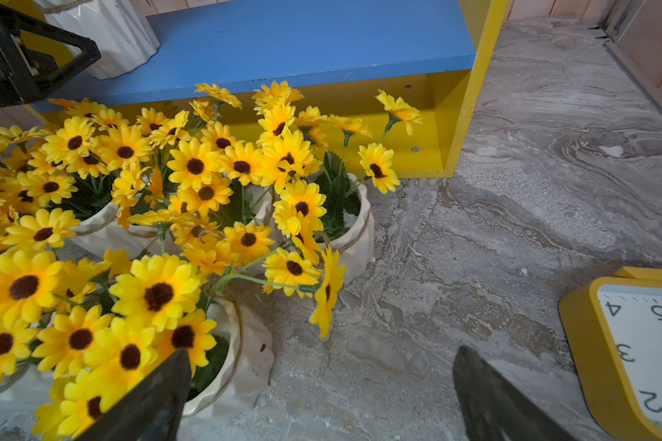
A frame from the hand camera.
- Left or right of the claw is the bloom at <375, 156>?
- My answer: right.
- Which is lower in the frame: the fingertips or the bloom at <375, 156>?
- In the frame, the fingertips appear lower than the bloom at <375, 156>.
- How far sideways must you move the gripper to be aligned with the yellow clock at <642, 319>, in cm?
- I'd say 23.1 cm right.
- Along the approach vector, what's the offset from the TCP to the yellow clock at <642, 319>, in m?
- 0.081 m along the approach axis.
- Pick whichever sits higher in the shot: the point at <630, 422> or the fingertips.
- The fingertips are higher in the shot.
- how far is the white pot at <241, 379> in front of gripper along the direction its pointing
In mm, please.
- That'd be 64 mm.
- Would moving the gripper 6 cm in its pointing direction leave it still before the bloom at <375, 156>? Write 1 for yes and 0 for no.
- 1
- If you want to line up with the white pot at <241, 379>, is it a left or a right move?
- The white pot at <241, 379>? left.
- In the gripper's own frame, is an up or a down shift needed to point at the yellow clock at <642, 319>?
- It's down.
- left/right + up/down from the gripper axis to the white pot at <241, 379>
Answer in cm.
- Move the gripper 6.2 cm left and 10.7 cm down.
